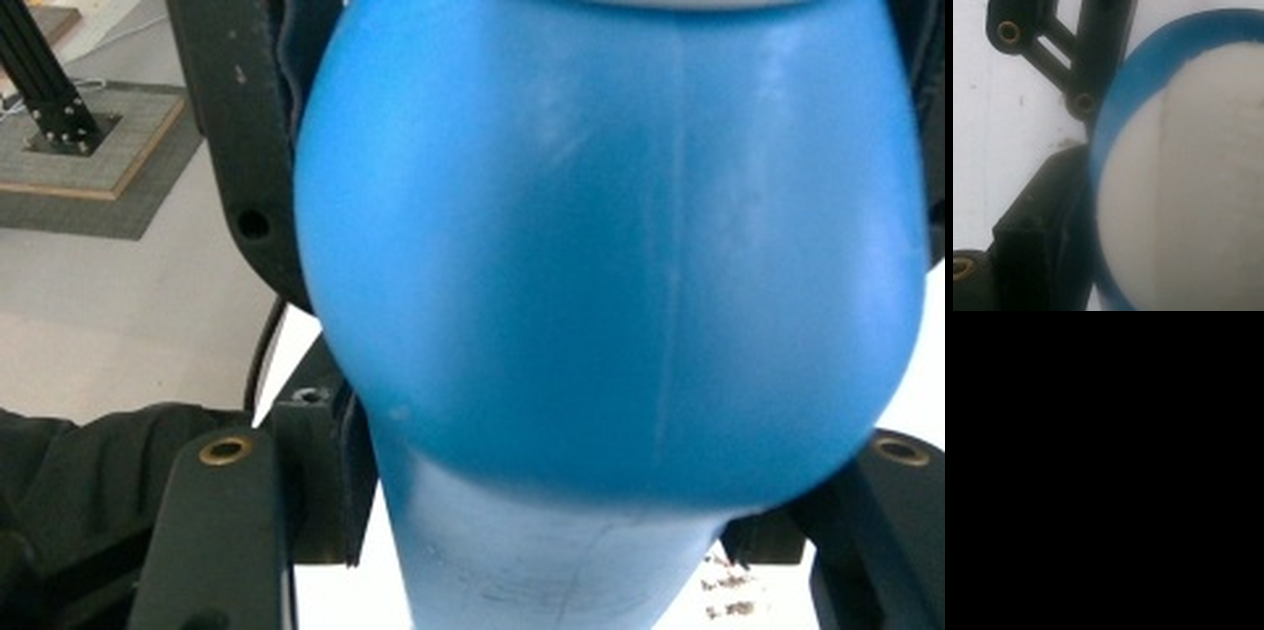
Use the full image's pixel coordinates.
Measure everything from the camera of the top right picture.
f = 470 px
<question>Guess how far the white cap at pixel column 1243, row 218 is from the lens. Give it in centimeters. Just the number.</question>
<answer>6.1</answer>
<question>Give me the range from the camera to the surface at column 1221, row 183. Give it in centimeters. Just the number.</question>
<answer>6.1</answer>
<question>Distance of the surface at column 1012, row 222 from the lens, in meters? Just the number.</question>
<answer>0.074</answer>
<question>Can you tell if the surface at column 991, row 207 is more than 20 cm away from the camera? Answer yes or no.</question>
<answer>Yes.</answer>
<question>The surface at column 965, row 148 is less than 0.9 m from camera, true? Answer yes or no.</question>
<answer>Yes.</answer>
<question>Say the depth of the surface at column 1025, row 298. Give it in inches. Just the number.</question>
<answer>3.0</answer>
